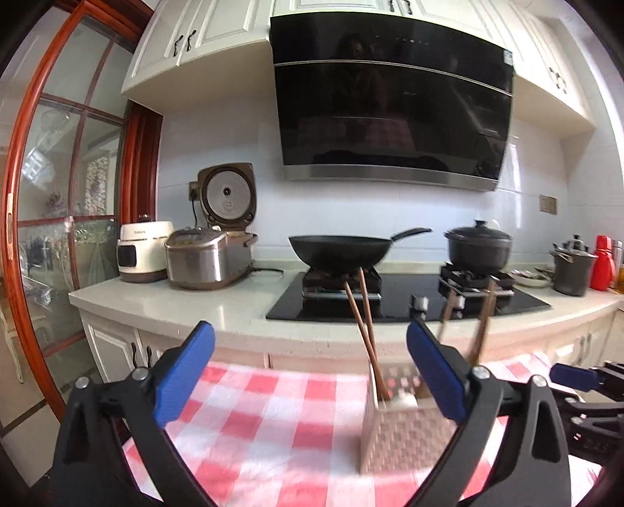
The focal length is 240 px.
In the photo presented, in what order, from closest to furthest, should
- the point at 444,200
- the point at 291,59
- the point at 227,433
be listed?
the point at 227,433
the point at 291,59
the point at 444,200

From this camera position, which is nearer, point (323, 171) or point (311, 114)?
point (311, 114)

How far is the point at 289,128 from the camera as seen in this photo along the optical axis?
766 millimetres

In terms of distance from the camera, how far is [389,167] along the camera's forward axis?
0.82m

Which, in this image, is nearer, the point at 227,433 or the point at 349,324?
the point at 227,433

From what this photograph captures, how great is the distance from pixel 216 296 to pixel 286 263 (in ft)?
1.36

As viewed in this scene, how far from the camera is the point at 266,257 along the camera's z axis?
1.04 meters

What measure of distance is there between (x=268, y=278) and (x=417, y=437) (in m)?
0.74

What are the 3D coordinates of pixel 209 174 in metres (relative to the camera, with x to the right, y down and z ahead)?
(-0.413, -0.334, 0.878)

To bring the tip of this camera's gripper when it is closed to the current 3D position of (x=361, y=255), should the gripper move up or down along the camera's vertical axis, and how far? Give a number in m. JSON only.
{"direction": "up", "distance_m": 0.039}

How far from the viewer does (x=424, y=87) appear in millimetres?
603

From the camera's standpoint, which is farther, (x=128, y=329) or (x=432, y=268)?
(x=432, y=268)

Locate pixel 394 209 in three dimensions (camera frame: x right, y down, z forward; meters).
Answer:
(0.346, -0.196, 0.949)

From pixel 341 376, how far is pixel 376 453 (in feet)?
0.82

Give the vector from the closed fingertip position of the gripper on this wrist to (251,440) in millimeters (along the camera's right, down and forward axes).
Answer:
(-87, 235, 139)

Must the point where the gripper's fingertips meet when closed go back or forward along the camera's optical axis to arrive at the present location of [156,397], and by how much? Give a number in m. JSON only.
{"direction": "back", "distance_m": 0.072}

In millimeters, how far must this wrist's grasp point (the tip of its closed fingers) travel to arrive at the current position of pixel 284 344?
326

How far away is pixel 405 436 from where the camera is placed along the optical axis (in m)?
0.18

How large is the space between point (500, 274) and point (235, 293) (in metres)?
0.84

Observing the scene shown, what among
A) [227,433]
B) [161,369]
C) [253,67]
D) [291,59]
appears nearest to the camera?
[161,369]

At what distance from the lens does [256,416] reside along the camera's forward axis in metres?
0.32

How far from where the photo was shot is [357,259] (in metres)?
0.62

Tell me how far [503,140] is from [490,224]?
41.3 cm

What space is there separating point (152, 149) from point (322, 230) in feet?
3.29

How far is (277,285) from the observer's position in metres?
0.77

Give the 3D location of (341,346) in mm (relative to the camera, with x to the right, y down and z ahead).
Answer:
(55, 162, 413)

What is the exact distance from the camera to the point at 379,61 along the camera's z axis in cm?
57.2
